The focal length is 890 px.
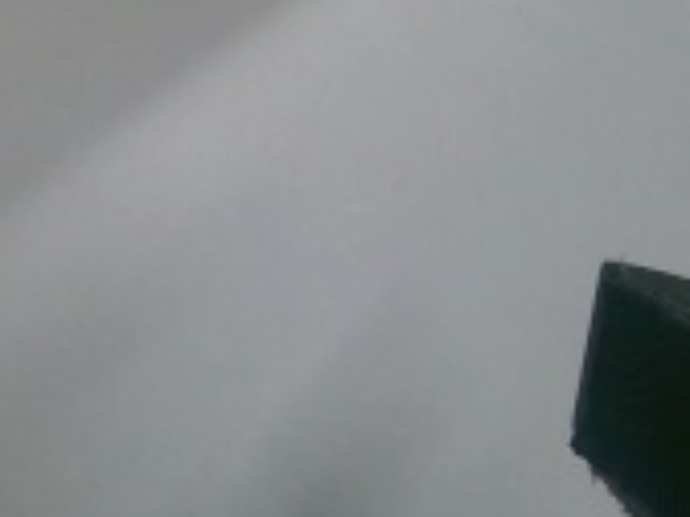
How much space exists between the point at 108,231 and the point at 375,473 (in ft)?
0.24

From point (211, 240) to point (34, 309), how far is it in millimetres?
40

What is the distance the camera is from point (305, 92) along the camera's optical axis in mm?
218

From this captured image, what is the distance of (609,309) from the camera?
9.7 centimetres

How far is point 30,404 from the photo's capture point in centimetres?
15.5

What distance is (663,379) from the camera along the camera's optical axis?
0.298 feet

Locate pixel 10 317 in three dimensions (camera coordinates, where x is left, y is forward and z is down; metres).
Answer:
(0.064, 0.164, 0.012)

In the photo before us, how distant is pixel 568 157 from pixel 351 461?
100 millimetres

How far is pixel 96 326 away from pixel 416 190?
81 mm

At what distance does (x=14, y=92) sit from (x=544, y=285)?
12.5 centimetres

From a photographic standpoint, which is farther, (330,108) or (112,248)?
(330,108)

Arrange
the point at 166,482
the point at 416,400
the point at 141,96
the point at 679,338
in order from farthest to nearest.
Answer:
the point at 141,96
the point at 416,400
the point at 166,482
the point at 679,338

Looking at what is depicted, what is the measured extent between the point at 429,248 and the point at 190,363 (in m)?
0.06

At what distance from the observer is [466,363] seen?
18.6 cm

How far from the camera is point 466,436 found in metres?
0.18

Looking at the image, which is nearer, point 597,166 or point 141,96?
point 141,96

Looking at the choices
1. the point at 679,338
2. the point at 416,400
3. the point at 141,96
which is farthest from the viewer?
the point at 141,96

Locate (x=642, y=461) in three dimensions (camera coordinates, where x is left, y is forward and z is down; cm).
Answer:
(-2.8, 9.4, 2.0)

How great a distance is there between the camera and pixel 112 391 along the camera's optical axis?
161 millimetres

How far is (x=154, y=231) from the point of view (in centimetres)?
18.4

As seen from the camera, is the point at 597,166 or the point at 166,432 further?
the point at 597,166

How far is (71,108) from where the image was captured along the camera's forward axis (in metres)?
0.20

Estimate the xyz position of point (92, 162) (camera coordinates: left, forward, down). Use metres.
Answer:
(0.056, 0.190, -0.021)
